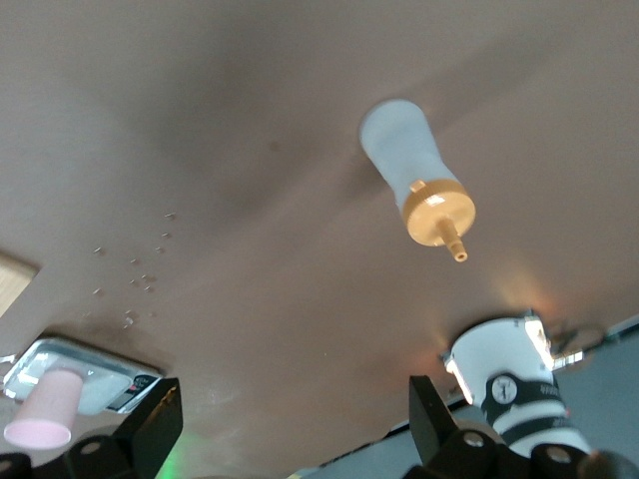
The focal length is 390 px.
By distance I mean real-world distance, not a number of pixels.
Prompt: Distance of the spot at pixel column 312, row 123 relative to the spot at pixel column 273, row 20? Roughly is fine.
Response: Around 0.10 metres.

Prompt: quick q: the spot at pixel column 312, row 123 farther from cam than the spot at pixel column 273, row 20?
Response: Yes

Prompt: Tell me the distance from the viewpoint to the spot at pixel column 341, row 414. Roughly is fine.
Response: Roughly 0.86 metres.

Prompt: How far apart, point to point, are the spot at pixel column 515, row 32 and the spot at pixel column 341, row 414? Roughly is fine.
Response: Around 0.78 metres.

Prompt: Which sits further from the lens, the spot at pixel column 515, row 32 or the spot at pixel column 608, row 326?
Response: The spot at pixel column 608, row 326 is the more distant one.

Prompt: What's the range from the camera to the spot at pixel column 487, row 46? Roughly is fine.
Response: Depth: 0.37 metres.

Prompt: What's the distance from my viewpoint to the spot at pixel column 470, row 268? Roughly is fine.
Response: Around 0.58 metres.

